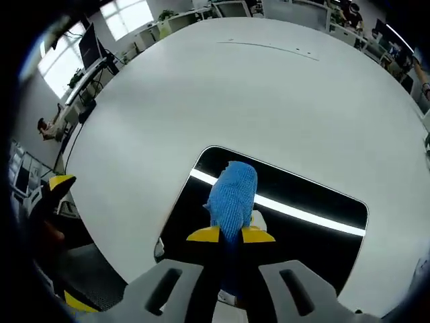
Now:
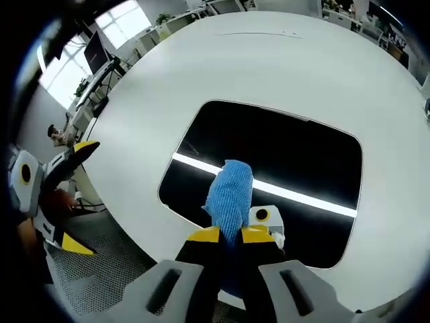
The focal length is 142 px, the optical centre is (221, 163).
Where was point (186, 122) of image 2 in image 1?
[181, 172]
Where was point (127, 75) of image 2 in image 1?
[119, 76]
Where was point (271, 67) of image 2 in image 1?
[290, 101]
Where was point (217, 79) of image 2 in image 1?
[222, 110]
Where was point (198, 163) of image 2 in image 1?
hidden
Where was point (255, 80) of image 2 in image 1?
[271, 120]
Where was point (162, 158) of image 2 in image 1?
[154, 215]
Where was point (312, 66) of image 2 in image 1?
[332, 104]
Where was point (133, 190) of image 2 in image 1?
[123, 240]
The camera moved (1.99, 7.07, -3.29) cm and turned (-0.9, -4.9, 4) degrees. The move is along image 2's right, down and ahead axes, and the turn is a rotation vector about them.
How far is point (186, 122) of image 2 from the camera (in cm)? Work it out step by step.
Same point in image 1: (181, 172)
Lens distortion: small
Corrected for the turn = (181, 172) rotated by (0.9, 4.9, -4) degrees = (194, 172)
Parallax in y = 172 - 122 = 50 px
Pixels from centre = 172 - 163 = 9 px
Depth = (focal length × move down - pixels from centre × move ahead) / parallax = (142 × 7.07 - 9 × (-3.29)) / 50 = (1003.94 - (-29.61)) / 50 = 1033.55 / 50 = 20.7 cm
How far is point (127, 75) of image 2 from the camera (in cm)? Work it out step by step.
Same point in image 1: (119, 76)
Lens distortion: too large to triangulate
Depth by eye ≈ 46.7 cm
